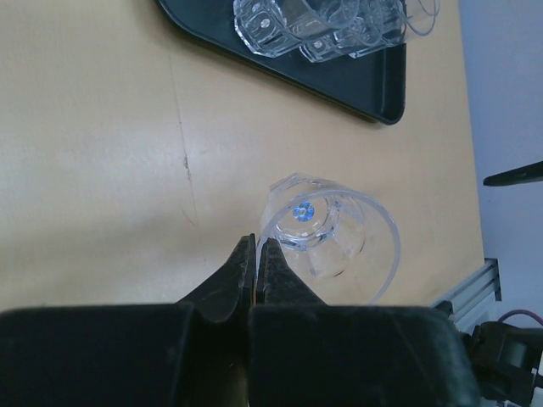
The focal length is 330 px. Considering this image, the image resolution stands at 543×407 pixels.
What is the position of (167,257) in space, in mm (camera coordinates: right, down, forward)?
(-85, 39, 265)

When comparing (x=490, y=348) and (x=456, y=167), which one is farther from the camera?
(x=456, y=167)

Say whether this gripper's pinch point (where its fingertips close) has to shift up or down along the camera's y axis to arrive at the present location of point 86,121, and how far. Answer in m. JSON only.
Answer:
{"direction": "up", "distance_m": 0.077}

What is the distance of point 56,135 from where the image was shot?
0.724 ft

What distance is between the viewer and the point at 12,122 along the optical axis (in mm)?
206

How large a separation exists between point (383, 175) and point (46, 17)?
39.2 centimetres

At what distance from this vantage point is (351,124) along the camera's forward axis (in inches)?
16.33

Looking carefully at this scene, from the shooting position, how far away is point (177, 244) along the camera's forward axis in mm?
271

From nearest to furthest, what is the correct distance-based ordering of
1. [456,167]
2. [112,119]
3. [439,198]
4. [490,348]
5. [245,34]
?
[112,119] → [245,34] → [490,348] → [439,198] → [456,167]

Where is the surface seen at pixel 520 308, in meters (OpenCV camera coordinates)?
(0.495, 0.201, 0.659)

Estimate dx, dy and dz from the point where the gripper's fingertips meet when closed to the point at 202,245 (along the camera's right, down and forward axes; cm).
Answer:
(-5.5, 1.6, 13.5)

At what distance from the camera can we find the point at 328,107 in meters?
0.39

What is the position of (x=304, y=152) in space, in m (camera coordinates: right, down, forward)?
(0.033, -0.061, 0.363)

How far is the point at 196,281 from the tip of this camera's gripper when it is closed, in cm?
15.0

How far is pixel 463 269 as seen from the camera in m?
0.60

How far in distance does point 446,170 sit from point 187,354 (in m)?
0.62

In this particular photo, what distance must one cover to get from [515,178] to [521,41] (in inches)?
22.12

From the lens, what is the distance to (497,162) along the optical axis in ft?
2.08

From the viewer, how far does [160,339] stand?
0.03 meters

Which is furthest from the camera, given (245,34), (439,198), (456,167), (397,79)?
(456,167)

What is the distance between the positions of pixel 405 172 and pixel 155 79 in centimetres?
37.2

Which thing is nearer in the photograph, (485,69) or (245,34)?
(245,34)

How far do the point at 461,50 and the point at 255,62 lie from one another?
530mm

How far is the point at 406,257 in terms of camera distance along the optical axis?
48.5 centimetres

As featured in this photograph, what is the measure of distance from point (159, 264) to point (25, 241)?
0.09 m

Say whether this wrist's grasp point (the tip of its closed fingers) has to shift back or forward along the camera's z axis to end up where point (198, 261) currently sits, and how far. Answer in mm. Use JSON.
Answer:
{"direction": "forward", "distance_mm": 133}
